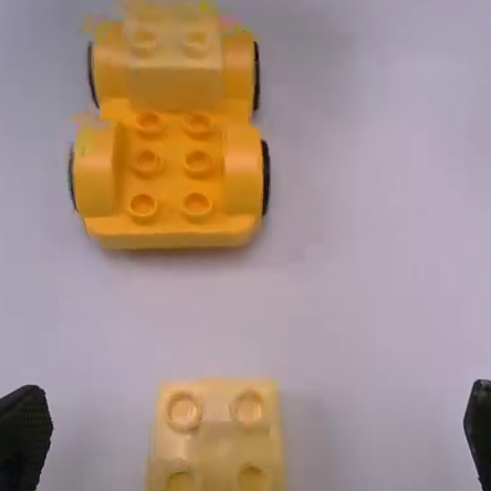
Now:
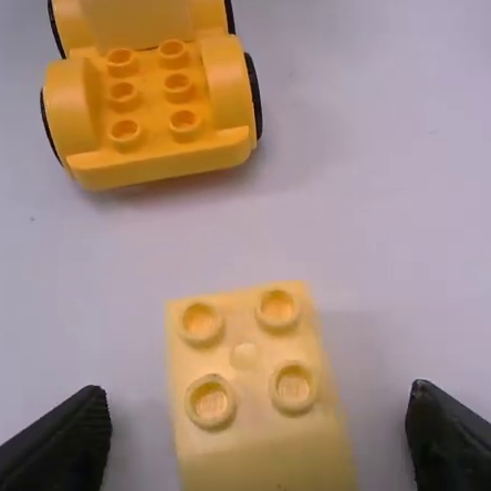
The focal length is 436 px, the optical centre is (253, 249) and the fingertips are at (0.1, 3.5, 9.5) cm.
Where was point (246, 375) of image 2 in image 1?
[214, 466]
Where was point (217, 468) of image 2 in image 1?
out of view
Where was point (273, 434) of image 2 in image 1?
out of view
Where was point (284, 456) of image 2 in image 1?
out of view
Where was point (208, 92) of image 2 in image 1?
[223, 175]
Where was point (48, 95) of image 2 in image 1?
[77, 157]
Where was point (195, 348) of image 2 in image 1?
[176, 434]
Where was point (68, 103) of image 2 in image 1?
[95, 168]
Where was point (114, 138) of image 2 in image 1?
[131, 211]
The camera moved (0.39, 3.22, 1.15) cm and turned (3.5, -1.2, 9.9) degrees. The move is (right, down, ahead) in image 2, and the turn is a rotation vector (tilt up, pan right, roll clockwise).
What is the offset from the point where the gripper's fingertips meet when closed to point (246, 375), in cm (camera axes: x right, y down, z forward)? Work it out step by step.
Same point in image 1: (214, 466)
Lens distortion: small
Corrected for the turn = (214, 466) rotated by (-3.5, 1.2, -9.9) degrees = (263, 503)
Disparity in y = 503 - 375 = 128 px
Pixels from centre = 503 - 249 = 254 px
Depth = (focal length · move down - pixels from centre · move ahead) / disparity = (436 · 3.22 - 254 · 1.15) / 128 = (1403.92 - 292.1) / 128 = 1111.82 / 128 = 8.7 cm
Right of the camera = (x - centre x) · depth / focal length = (246 - 253) · 8.7 / 436 = -0.1 cm
Down from the camera = (y - centre y) · depth / focal length = (375 - 249) · 8.7 / 436 = 2.5 cm
From the fingertips = (right, down, depth) - fingertips = (-0.1, 2.5, 8.7) - (0.1, 3.5, 9.5) = (-0.2, -1.0, -0.8) cm
Would closing now pinch that exact spot? maybe
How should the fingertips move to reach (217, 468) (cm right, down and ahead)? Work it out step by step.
Same point in image 1: out of view, so can't triangulate
Estimated depth ≈ 7.8 cm
Right of the camera = (x - centre x) · depth / focal length = (217 - 253) · 7.8 / 436 = -0.6 cm
Down from the camera = (y - centre y) · depth / focal length = (468 - 249) · 7.8 / 436 = 3.9 cm
From the fingertips = (right, down, depth) - fingertips = (-0.6, 3.9, 7.8) - (0.1, 3.5, 9.5) = (-0.7, 0.4, -1.7) cm
Would closing now pinch that exact spot? yes
